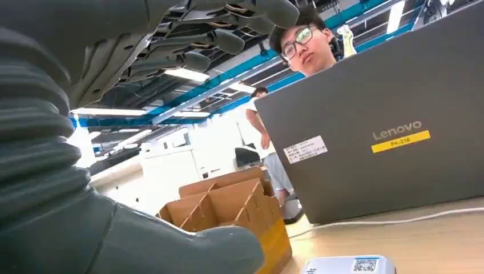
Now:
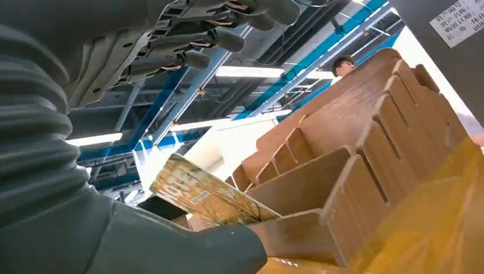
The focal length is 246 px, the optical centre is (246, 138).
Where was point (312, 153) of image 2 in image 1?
[215, 209]
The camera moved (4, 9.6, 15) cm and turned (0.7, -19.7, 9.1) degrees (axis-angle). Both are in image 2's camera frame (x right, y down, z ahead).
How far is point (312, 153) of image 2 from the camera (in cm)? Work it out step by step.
Same point in image 1: (215, 209)
Lens distortion: small
Without the rotation = (215, 209) rotated by (-0.7, 19.7, -9.1) degrees = (313, 211)
Shift in y = 211 - 153 = 58 px
Pixels from centre = 211 - 138 = 73 px
Depth = (focal length · move down - pixels from centre · move ahead) / shift = (246 · 9.6 - 73 · 15) / 58 = (2361.6 - 1095) / 58 = 1266.6 / 58 = 21.8 cm
